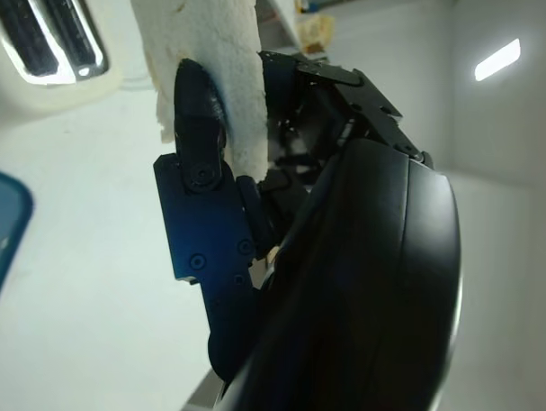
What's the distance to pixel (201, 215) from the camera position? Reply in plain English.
The camera's distance to pixel (201, 215) comes out to 75 millimeters.
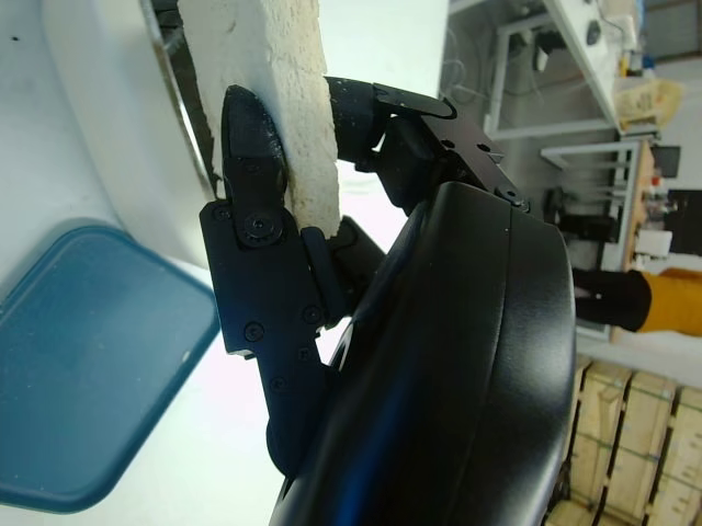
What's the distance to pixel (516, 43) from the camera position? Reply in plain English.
The camera's distance to pixel (516, 43) comes out to 2336 millimeters.
